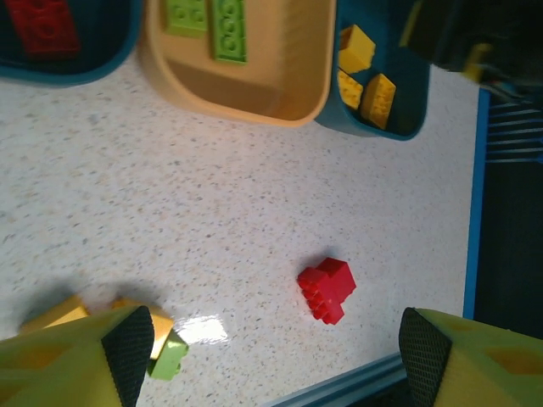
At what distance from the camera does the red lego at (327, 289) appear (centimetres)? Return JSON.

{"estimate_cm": 36.6}

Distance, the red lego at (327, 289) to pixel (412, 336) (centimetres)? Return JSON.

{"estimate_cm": 28.8}

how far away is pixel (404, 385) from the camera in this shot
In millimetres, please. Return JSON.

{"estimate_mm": 511}

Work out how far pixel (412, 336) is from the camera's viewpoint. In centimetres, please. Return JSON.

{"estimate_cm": 8.6}

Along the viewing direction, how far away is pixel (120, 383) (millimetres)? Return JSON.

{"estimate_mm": 77}

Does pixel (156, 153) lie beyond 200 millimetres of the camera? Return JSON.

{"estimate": true}

